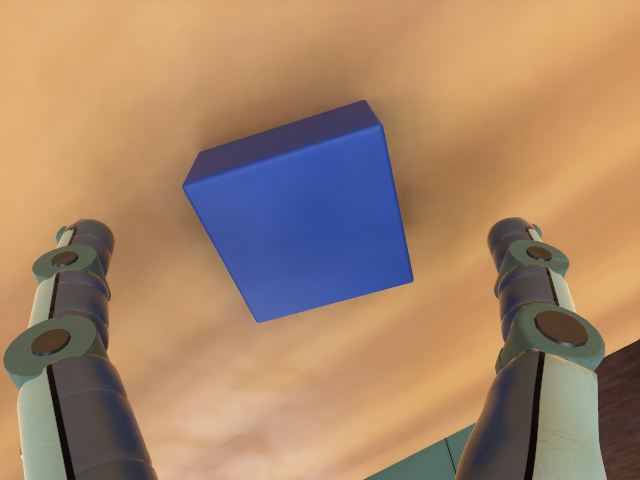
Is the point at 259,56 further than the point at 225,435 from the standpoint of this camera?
No

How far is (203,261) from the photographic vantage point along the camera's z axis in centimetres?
11.6

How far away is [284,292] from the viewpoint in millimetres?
99

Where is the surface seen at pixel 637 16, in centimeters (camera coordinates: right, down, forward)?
(7.2, -5.1, 8.7)

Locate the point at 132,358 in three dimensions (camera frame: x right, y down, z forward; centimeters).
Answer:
(-6.7, 4.2, 13.7)

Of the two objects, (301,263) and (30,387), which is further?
(301,263)

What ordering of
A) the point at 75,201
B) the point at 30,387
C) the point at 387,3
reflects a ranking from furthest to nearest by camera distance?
the point at 75,201, the point at 387,3, the point at 30,387

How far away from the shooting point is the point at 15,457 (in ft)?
0.545

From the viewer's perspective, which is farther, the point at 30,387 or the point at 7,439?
the point at 7,439

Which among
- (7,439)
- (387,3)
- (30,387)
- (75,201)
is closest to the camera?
(30,387)

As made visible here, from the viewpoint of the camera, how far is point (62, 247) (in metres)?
0.076

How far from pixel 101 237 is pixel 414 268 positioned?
8.8 centimetres

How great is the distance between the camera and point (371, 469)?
194 mm

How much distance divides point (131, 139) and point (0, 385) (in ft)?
0.374

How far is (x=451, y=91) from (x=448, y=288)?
0.064 m

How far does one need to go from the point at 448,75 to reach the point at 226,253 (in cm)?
6.7

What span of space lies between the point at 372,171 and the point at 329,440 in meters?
0.142

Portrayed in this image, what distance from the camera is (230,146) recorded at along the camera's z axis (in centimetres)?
9.3

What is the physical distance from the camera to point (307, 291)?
0.327ft

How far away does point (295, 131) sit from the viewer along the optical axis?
88 millimetres

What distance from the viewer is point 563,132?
0.333 feet

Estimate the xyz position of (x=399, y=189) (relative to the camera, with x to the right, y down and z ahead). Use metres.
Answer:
(0.022, -0.014, 0.107)

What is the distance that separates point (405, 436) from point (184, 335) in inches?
4.49
